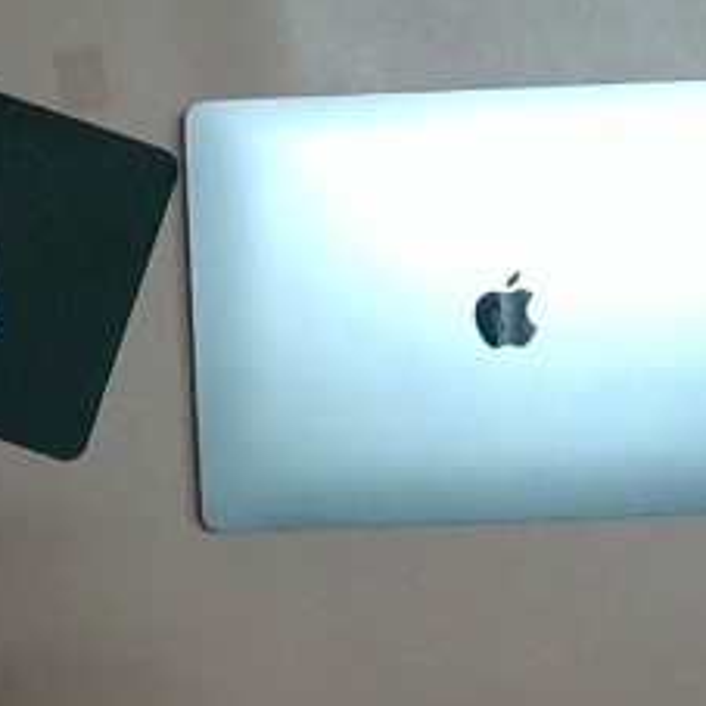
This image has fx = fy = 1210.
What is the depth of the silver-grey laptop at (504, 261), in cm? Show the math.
Real size ≈ 20.8 cm
Opposite edges: (498, 92), (515, 518)
Size in the image = √((515 - 498)² + (518 - 92)²) = 426 px
Distance from the camera = focal length × real size / size in the image = 1210 × 20.8 / 426 = 59.1 cm
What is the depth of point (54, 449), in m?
0.609
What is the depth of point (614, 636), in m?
0.616
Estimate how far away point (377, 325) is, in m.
0.591
